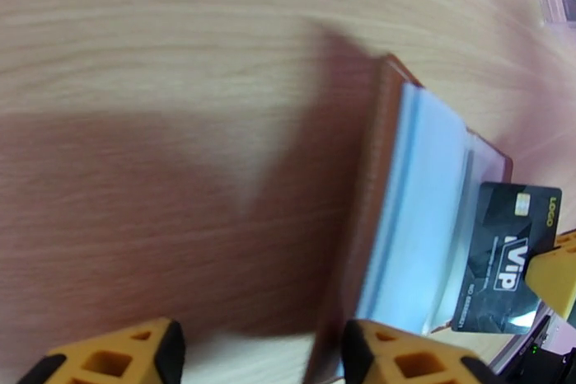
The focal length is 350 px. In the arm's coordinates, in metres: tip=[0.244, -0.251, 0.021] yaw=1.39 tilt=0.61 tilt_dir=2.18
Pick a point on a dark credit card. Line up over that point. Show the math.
Dark credit card: at (516, 223)
Going straight down, the gripper lands at: (243, 314)
Error right in the picture: about 0.140 m
Error up in the picture: about 0.015 m
Picture right, in the arm's axes = (cos(yaw), sin(yaw)) = (cos(1.39), sin(1.39)) = (0.180, 0.984)
Picture up, in the arm's axes = (-sin(yaw), cos(yaw)) = (-0.984, 0.180)
Move = error right * picture right + error up * picture up = 0.140 * (0.180, 0.984) + 0.015 * (-0.984, 0.180) = (0.010, 0.140) m
Target = tip + move = (0.244, -0.251) + (0.010, 0.140) = (0.254, -0.111) m
Length of the move = sqrt(0.010^2 + 0.140^2) = 0.140 m
Lined up before the move (within 0.02 m)? 0.140 >= 0.02, so no
